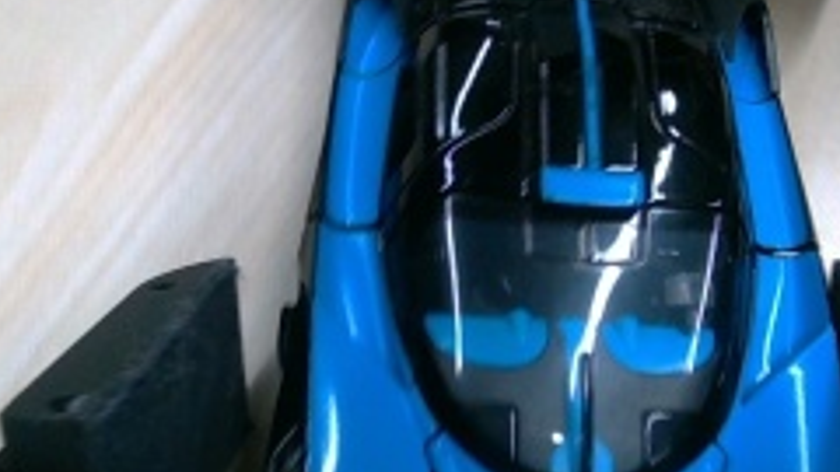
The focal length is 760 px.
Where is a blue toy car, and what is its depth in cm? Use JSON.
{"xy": [561, 470], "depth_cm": 6.9}
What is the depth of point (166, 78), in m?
0.13
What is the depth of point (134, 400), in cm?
6.3
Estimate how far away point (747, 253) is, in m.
0.08
